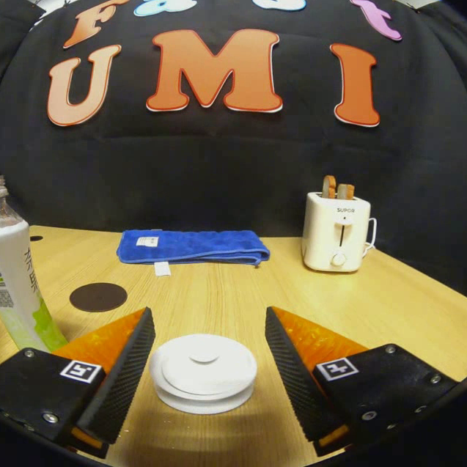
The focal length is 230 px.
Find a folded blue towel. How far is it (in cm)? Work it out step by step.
Pixel: (191, 245)
Endpoints: (119, 245), (266, 248)
Size in the image = √((266 − 119)² + (248 − 245)²) = 147 px
Physical size ≈ 36.0 cm
Depth = focal length × physical size / size in the image = 230 × 36.0 / 147 = 56.3 cm
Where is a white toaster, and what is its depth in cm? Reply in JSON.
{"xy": [336, 230], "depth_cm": 42.6}
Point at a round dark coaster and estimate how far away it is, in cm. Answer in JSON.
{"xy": [98, 296], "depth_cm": 33.6}
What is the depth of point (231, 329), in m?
0.277
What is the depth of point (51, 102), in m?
0.633
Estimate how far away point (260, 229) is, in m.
0.712
